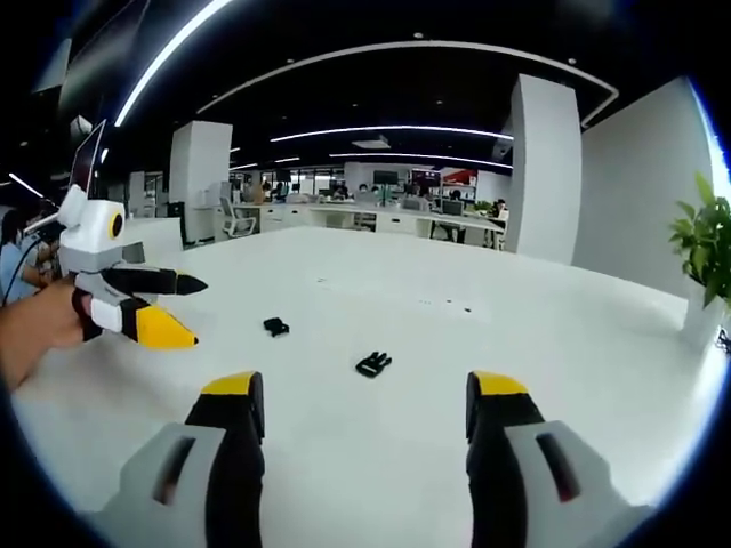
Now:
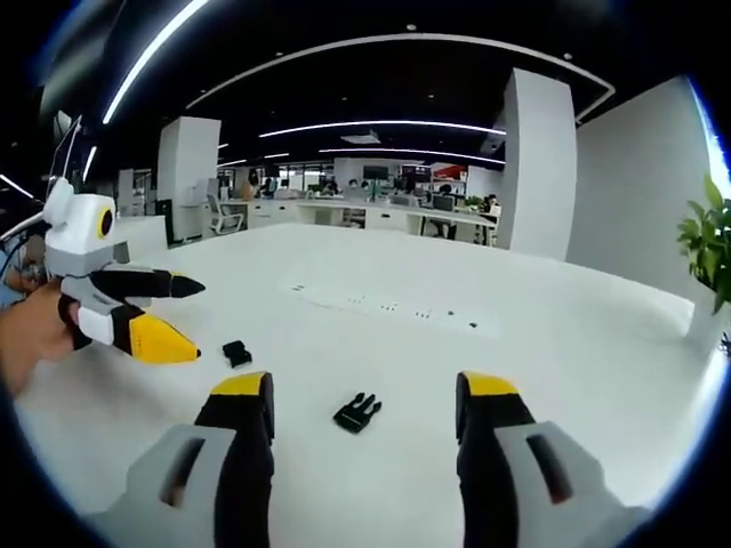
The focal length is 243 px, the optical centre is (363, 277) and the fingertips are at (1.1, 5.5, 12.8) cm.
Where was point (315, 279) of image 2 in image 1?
[330, 275]
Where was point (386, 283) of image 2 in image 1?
[396, 280]
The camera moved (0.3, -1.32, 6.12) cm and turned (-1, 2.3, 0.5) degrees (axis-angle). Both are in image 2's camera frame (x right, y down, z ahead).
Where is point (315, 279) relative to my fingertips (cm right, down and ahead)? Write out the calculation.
Match in image 1: (330, 275)
Lens distortion: small
With the camera's turn undone = (330, 275) rotated by (1, -2.3, -0.5) degrees = (320, 271)
Parallax in y = 271 − 279 = -8 px, too small to triangulate
Depth by eye ≈ 36.9 cm
Right of the camera = (x − centre x) × depth / focal length = (315 − 363) × 36.9 / 243 = -7.3 cm
Down from the camera = (y − centre y) × depth / focal length = (279 − 277) × 36.9 / 243 = 0.3 cm
Offset = (right, down, depth) − fingertips = (-7.3, 0.3, 36.9) − (1.1, 5.5, 12.8) = (-8.4, -5.2, 24.1) cm
Would the fingertips close on that exact spot? no
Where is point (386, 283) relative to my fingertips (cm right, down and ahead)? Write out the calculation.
Match in image 1: (396, 280)
Lens distortion: small
With the camera's turn undone = (396, 280) rotated by (1, -2.3, -0.5) degrees = (386, 276)
Parallax in y = 276 − 283 = -7 px, too small to triangulate
Depth by eye ≈ 36.5 cm
Right of the camera = (x − centre x) × depth / focal length = (386 − 363) × 36.5 / 243 = 3.5 cm
Down from the camera = (y − centre y) × depth / focal length = (283 − 277) × 36.5 / 243 = 0.9 cm
Offset = (right, down, depth) − fingertips = (3.5, 0.9, 36.5) − (1.1, 5.5, 12.8) = (2.4, -4.6, 23.7) cm
Would the fingertips close on that exact spot? no
